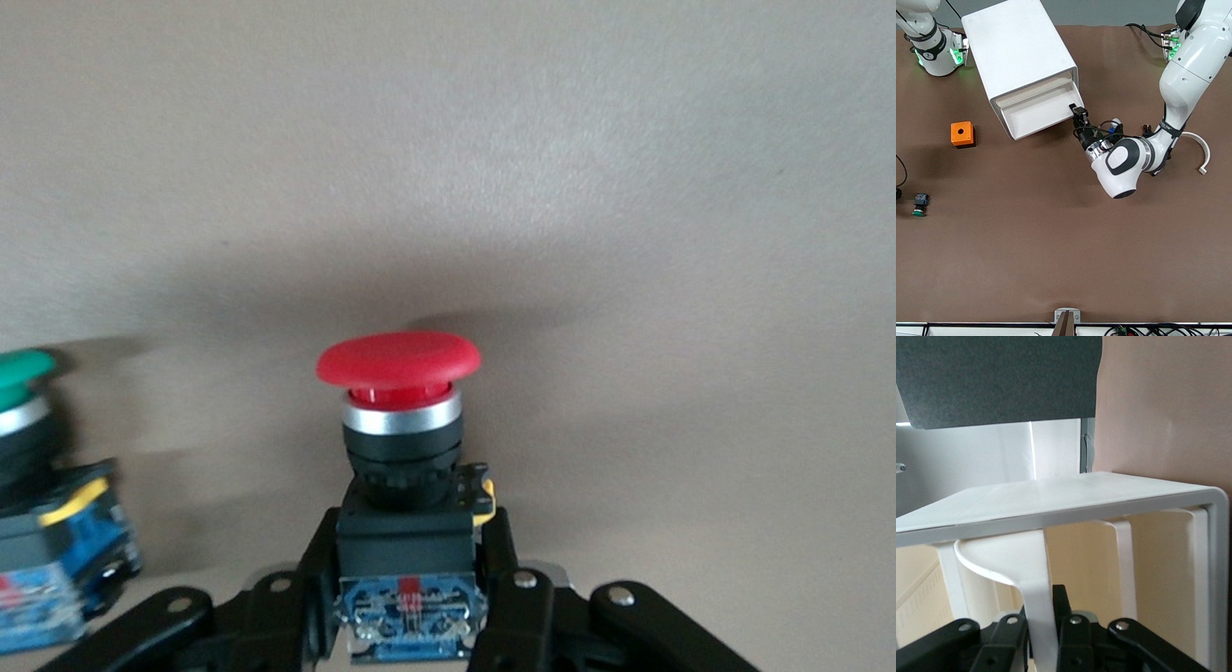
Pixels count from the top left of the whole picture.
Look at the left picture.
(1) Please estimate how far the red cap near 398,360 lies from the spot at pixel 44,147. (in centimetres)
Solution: Roughly 11.7cm.
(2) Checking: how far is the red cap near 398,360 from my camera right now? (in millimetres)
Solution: Its depth is about 124mm.
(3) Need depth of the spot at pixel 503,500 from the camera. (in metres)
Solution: Roughly 0.168m from the viewpoint.
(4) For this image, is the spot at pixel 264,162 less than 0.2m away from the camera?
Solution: Yes.
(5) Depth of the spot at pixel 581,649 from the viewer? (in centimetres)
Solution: 10.4cm.
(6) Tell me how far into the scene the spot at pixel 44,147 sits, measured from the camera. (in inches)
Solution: Roughly 5.8in.
